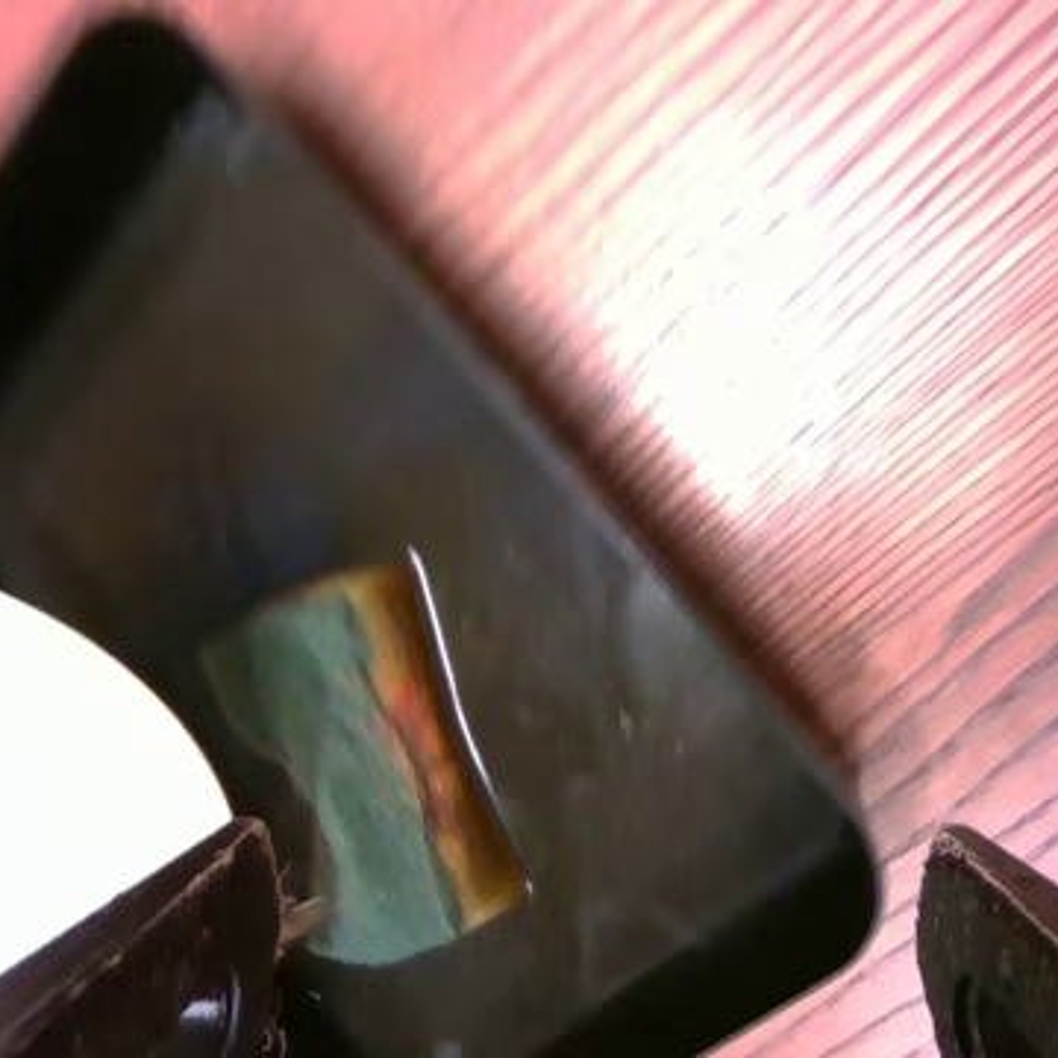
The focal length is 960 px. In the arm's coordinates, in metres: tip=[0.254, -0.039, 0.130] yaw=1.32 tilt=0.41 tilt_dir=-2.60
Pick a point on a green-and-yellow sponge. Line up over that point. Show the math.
Green-and-yellow sponge: pixel (368, 771)
Where the gripper would land: (771, 595)
Error right in the picture ≈ -0.094 m
Error up in the picture ≈ -0.046 m
Picture right, in the arm's axes = (cos(yaw), sin(yaw)) = (cos(1.32), sin(1.32)) = (0.248, 0.969)
Picture up, in the arm's axes = (-sin(yaw), cos(yaw)) = (-0.969, 0.248)
Move = error right × picture right + error up × picture up = -0.094 × (0.248, 0.969) + (-0.046) × (-0.969, 0.248) = (0.021, -0.102) m
Target = tip + move = (0.254, -0.039) + (0.021, -0.102) = (0.275, -0.141) m
Distance to move = √(0.021² + (-0.102)²) = 0.104 m
Lined up to begin with (within 0.02 m)? 0.104 ≥ 0.02, so no
